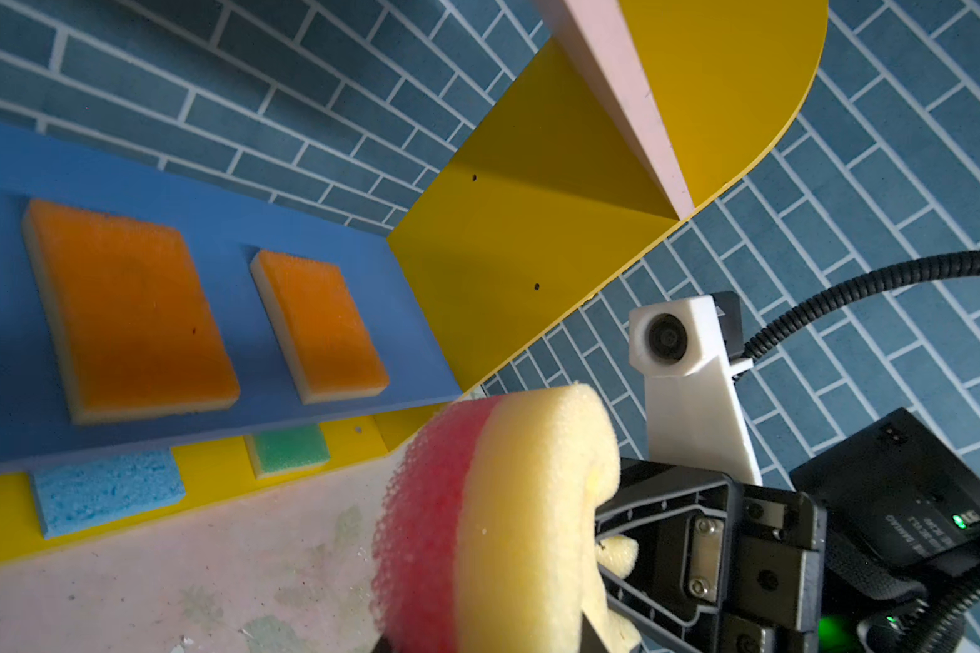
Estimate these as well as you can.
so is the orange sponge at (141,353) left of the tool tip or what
Yes.
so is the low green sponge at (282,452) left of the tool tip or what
Yes.
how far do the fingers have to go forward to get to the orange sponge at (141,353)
Approx. 14.4 cm.
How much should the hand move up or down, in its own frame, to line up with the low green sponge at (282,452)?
Down: 14.3 cm.
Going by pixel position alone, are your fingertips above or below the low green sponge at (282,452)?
Below.
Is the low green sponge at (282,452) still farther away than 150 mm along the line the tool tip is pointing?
Yes.
